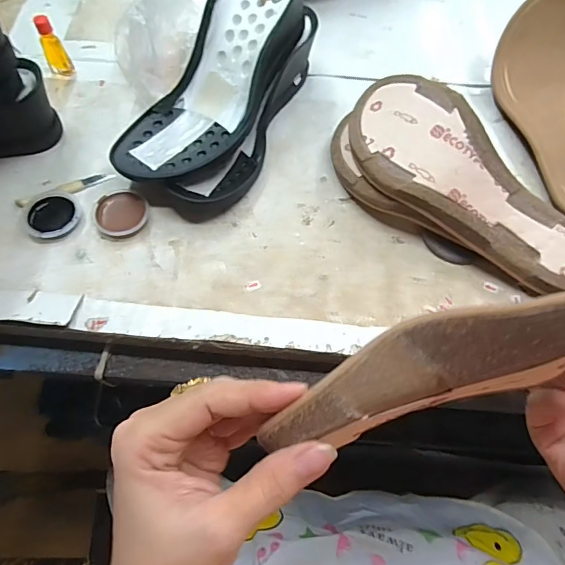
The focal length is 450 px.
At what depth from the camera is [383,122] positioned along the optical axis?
1.209 ft

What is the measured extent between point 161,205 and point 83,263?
79 mm

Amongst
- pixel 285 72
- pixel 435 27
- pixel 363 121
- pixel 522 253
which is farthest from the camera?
pixel 435 27

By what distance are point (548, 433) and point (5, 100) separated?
458 mm

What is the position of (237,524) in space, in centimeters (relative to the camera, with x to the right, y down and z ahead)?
(-1.8, 9.7, 17.4)

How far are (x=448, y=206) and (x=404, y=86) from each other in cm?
10.8

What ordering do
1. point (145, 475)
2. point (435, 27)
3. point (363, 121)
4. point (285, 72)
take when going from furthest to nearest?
point (435, 27)
point (285, 72)
point (363, 121)
point (145, 475)

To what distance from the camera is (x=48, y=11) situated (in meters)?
0.51

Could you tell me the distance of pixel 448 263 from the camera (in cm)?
36.5

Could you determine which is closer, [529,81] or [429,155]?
[429,155]

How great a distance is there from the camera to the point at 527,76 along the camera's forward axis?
44.6 cm

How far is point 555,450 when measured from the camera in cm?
25.3

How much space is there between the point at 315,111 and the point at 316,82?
0.145ft

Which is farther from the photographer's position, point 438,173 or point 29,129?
point 29,129

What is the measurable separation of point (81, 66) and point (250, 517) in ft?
1.55

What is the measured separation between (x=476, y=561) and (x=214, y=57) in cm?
54.1

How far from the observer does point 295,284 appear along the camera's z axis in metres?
0.35

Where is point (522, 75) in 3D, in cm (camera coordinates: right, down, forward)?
(22.7, -19.5, 44.5)

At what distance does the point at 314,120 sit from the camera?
0.43 m

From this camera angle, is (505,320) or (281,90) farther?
(281,90)

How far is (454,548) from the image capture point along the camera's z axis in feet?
1.49

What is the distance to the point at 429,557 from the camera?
1.491 ft

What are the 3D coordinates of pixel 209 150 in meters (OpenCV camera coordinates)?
(-0.061, -0.108, 0.377)
